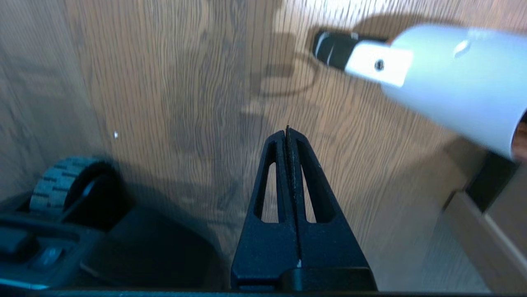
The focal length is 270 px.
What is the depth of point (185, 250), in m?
0.440
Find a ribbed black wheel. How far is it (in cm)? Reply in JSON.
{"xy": [63, 182], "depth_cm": 38.4}
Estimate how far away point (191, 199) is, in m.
0.503
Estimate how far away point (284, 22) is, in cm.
33.7
